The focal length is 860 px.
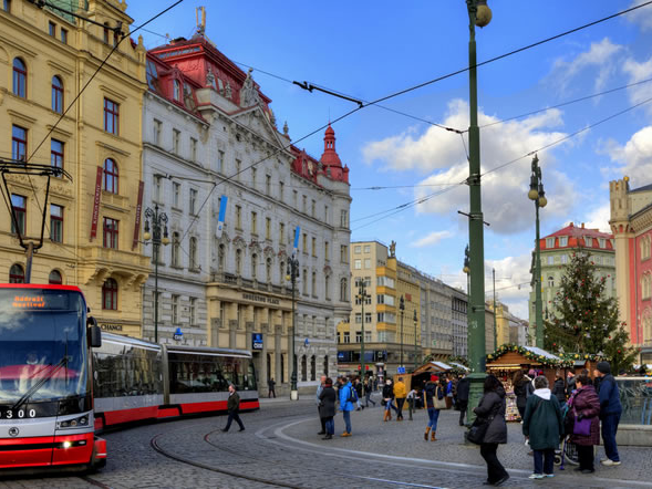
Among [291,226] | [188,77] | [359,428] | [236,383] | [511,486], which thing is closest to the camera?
[511,486]

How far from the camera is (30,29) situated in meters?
38.1

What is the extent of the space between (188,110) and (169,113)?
8.66ft

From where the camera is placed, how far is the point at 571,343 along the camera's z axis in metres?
36.4

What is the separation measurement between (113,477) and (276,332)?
164 feet

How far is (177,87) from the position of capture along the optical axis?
5203 cm

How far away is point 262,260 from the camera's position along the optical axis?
62672 millimetres

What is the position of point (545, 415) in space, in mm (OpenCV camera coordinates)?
(3009, 2349, 11854)

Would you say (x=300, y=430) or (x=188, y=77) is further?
(x=188, y=77)

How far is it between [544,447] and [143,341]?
1794 cm

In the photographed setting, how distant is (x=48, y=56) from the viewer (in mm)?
39518

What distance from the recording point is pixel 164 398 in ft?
98.2

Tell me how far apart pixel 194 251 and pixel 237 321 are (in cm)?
634

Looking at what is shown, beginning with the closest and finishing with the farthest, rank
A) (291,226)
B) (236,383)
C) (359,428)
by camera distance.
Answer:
(359,428) < (236,383) < (291,226)

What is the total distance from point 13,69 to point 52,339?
28.4 metres

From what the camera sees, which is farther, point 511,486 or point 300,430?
point 300,430

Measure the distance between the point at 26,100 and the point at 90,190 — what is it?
5684 millimetres

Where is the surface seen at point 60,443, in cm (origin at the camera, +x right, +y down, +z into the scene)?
(-376, 281, 1214)

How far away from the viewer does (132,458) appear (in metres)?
16.1

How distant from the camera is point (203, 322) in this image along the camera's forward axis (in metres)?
53.1

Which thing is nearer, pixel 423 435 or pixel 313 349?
pixel 423 435

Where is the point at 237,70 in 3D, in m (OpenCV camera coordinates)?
(-6.28, -12.35, 60.90)

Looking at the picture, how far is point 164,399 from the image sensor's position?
2992 cm
